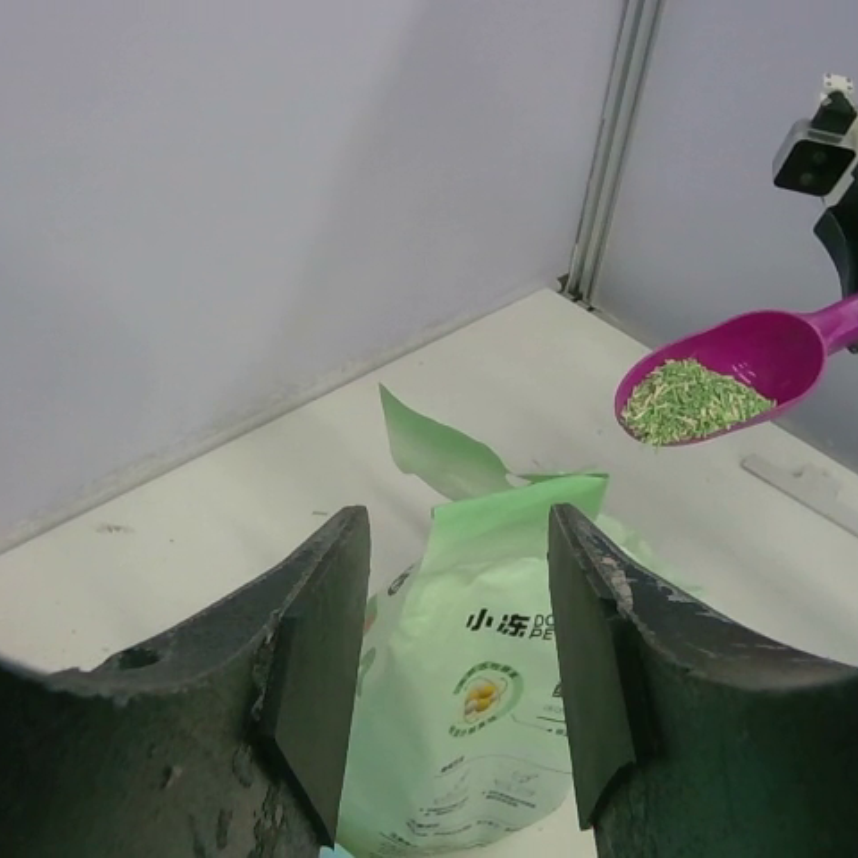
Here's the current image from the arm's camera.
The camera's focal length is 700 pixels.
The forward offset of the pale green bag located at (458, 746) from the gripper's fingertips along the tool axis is 2.5 centimetres.
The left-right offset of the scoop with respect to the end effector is 17.3 centimetres to the right.
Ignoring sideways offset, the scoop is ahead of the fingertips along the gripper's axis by 19.5 centimetres.
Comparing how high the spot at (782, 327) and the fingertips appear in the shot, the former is higher.
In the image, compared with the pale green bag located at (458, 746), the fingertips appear higher.
